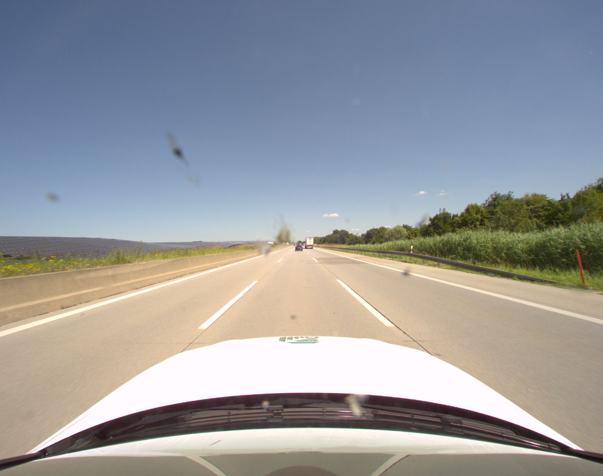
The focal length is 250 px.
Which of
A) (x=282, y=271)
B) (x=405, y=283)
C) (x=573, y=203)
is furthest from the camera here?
(x=573, y=203)

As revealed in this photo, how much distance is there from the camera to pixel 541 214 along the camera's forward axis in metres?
36.1

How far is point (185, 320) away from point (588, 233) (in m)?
16.6

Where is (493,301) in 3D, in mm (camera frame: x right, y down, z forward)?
(4832, 1592, 6311)

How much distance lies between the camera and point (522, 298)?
263 inches

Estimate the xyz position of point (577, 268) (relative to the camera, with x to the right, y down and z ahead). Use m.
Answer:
(10.74, 1.19, 9.87)

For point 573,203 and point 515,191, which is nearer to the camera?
point 573,203

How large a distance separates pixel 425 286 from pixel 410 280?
1.40 meters

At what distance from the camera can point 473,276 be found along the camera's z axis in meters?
11.0

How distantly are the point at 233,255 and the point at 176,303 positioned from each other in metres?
16.8

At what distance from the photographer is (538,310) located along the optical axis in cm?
550

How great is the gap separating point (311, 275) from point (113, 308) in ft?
26.5

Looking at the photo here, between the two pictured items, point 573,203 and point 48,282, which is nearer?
point 48,282

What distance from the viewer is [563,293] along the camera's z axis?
7.30 m

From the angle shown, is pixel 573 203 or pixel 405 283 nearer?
pixel 405 283

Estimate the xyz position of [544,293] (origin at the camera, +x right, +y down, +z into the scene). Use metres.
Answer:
(7.05, 1.59, 7.31)

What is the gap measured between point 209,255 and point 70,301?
1055cm

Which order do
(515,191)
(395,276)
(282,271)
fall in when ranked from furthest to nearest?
(515,191) → (282,271) → (395,276)

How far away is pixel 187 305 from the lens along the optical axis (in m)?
6.32

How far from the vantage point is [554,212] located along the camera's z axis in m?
30.8

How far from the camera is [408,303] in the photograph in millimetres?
6230

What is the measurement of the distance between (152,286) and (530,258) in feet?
60.3

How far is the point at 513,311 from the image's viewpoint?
545 centimetres
